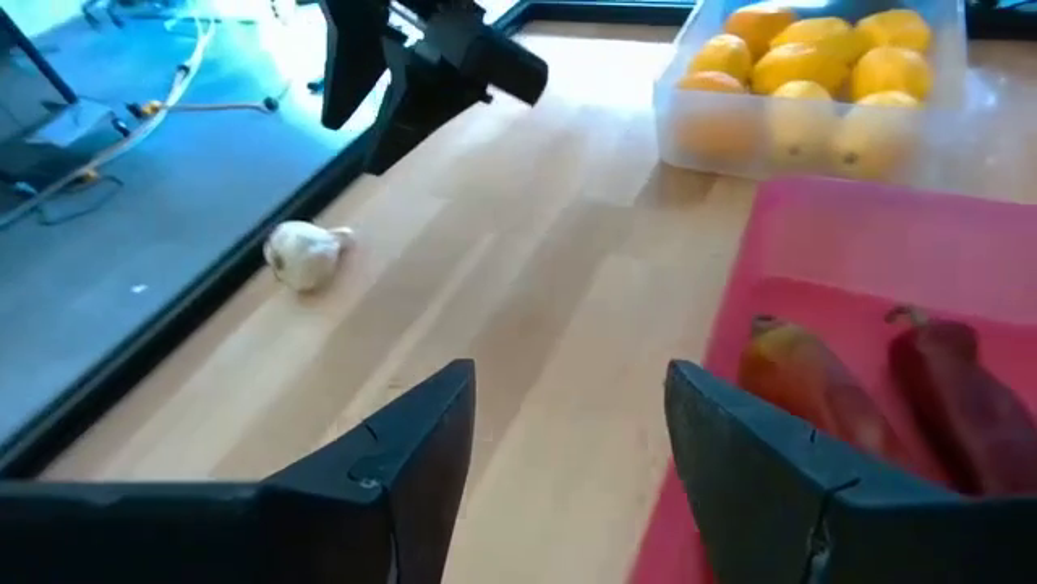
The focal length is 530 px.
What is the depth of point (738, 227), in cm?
35.3
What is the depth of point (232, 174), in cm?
230.5
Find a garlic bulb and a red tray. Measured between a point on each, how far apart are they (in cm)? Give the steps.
Garlic bulb: pixel (303, 245), depth: about 35.3 cm
Red tray: pixel (854, 245), depth: about 28.5 cm
Difference in the image plane: about 32.9 cm
Depth difference = 35.3 - 28.5 = 6.8 cm
Total distance = sqrt(difference in the image plane^2 + depth difference^2) = sqrt(32.9^2 + 6.8^2) = 33.6 cm
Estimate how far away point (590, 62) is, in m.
0.55
